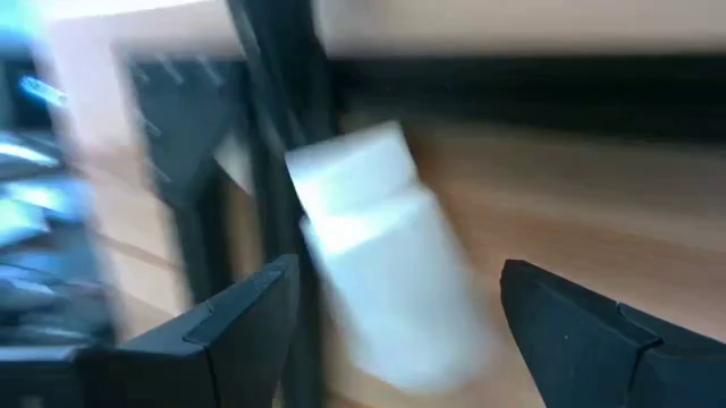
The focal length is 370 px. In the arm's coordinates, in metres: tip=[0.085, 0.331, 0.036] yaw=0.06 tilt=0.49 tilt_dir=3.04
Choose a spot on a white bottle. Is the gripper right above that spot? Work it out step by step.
White bottle: at (377, 230)
Going straight down, the gripper lands at: (406, 265)
Offset right in the picture: about -0.008 m
Offset up in the picture: about 0.011 m
Picture right, in the arm's axes = (cos(yaw), sin(yaw)) = (cos(0.06), sin(0.06)) = (0.998, 0.060)
Picture up, in the arm's axes = (-sin(yaw), cos(yaw)) = (-0.060, 0.998)
Move = offset right * picture right + offset up * picture up = -0.008 * (0.998, 0.060) + 0.011 * (-0.060, 0.998) = (-0.009, 0.010) m
Target = tip + move = (0.085, 0.331) + (-0.009, 0.010) = (0.076, 0.341) m
Length of the move = sqrt((-0.009)^2 + 0.010^2) = 0.013 m
Lined up (within 0.02 m)? 0.013 < 0.02, so yes
